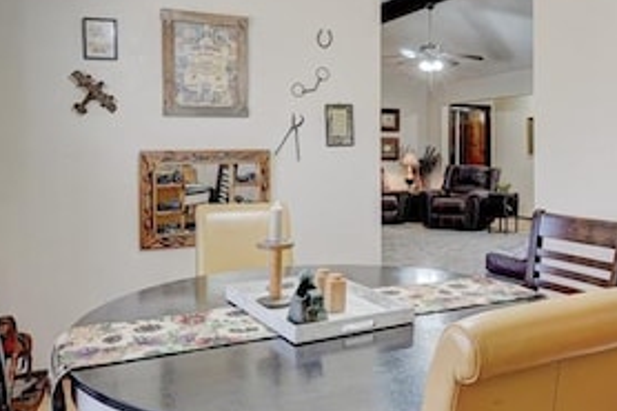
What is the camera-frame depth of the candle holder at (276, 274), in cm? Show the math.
Opposite edges: (277, 239), (276, 309)
True size across the line of sight ≈ 19.4 cm
Size in pixels = sqrt((277 - 276)^2 + (309 - 239)^2) = 70 px
Focal length ≈ 640 px
Depth = focal length * true size / size in pixels = 640 * 19.4 / 70 = 177.4 cm
